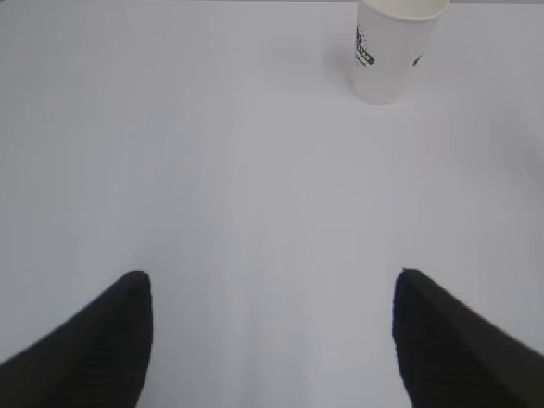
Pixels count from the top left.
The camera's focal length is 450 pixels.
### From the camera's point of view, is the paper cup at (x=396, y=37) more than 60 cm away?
no

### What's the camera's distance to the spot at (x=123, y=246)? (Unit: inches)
15.6 in

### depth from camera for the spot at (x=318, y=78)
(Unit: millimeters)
530 mm

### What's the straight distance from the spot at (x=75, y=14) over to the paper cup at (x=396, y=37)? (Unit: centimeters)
42.5 cm

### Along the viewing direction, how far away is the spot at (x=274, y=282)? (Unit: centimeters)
37.9 cm

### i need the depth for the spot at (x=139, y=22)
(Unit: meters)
0.587 m

